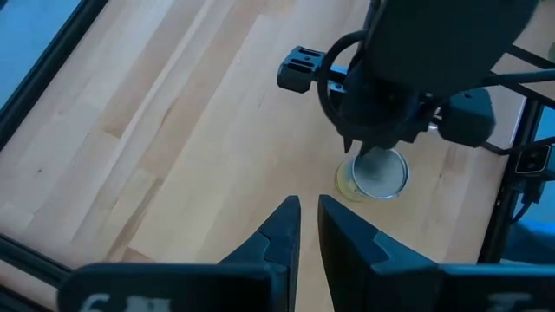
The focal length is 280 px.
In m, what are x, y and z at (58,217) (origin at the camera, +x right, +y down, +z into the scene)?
(-0.320, 0.085, 0.401)

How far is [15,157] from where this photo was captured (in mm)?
414

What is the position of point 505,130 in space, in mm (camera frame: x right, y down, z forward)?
(372, -47, 459)

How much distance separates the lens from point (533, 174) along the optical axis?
0.402 metres

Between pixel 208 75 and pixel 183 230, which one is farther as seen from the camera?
pixel 208 75

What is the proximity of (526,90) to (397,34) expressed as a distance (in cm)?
28.4

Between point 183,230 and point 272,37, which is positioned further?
point 272,37

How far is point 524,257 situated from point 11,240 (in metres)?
0.743

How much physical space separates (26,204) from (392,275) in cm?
52.7

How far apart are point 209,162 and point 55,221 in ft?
0.766

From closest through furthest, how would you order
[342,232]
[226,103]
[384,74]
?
1. [342,232]
2. [384,74]
3. [226,103]

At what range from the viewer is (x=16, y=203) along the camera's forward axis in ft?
1.319

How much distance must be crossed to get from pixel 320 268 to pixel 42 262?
0.386m

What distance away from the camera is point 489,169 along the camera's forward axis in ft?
1.459

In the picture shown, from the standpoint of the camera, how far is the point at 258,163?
0.430 m

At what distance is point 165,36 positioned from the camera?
1.524 ft

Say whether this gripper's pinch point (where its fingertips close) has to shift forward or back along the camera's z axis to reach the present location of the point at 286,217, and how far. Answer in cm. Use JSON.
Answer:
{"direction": "back", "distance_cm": 2.7}

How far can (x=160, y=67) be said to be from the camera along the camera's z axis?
454 millimetres

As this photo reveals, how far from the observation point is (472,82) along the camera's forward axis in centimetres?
13.9

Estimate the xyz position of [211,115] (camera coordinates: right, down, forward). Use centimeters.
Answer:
(-10.8, -6.8, 44.2)

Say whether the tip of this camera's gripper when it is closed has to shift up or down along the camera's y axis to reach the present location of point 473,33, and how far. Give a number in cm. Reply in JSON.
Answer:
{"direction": "up", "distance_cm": 7.4}

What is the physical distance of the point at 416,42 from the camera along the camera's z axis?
0.432ft

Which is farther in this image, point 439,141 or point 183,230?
point 439,141

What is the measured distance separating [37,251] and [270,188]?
1.111 feet

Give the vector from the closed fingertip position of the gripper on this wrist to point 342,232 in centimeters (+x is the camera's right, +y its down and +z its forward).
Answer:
(0.6, 0.0, -3.6)

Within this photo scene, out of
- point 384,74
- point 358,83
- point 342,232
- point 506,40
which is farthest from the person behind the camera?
point 358,83

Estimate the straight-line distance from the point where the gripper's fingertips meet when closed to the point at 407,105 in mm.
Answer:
112
